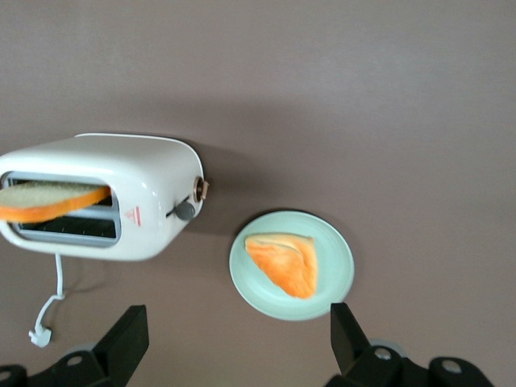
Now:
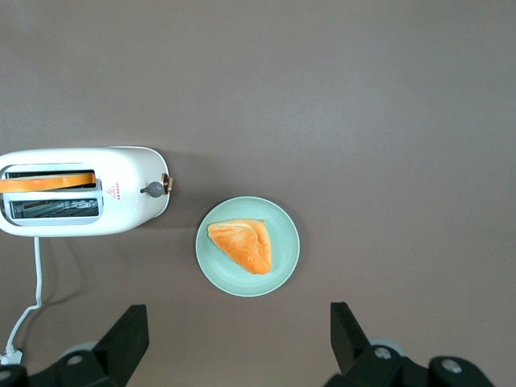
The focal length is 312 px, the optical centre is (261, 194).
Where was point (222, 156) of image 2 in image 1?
[270, 157]
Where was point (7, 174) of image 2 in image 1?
[10, 180]
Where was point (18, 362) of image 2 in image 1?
[47, 341]
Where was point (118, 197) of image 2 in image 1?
[138, 224]
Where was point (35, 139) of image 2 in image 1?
[52, 117]
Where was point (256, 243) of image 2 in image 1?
[301, 267]
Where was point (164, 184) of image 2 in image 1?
[196, 192]
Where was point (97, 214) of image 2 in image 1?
[114, 235]
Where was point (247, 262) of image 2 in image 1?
[287, 287]
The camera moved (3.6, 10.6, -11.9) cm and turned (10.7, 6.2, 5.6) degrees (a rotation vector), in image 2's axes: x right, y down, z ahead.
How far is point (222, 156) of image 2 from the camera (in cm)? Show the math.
In image 1: (270, 157)
Lens distortion: small
Without the rotation = (270, 157) rotated by (-10.7, -6.2, -5.6) degrees = (235, 216)
Shift in y = 216 - 156 = 60 px
Pixels from centre = 216 - 194 = 22 px
Depth = (focal length · move down - pixels from centre · move ahead) / shift = (312 · 10.6 - 22 · (-11.9)) / 60 = (3307.2 - (-261.8)) / 60 = 3569 / 60 = 59.5 cm
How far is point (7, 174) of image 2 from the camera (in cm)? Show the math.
In image 1: (10, 180)
Lens distortion: small
Without the rotation = (10, 180) rotated by (-10.7, -6.2, -5.6) degrees = (-54, 270)
Shift in y = 270 - 174 = 96 px
Pixels from centre = 270 - 194 = 76 px
Depth = (focal length · move down - pixels from centre · move ahead) / shift = (312 · 10.6 - 76 · (-11.9)) / 96 = (3307.2 - (-904.4)) / 96 = 4211.6 / 96 = 43.9 cm
